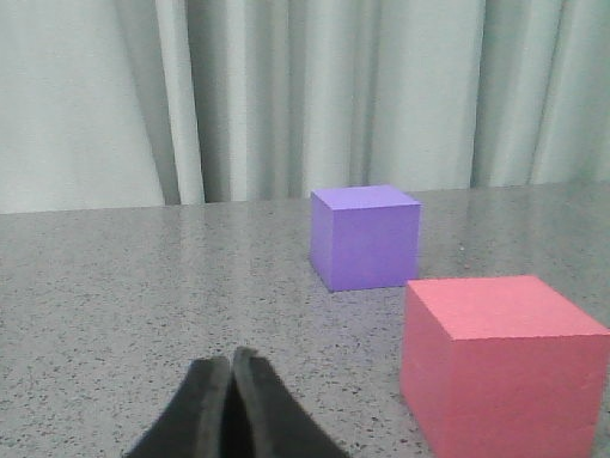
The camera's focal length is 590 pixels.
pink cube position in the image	<496, 368>
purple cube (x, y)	<365, 236>
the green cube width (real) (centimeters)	not visible
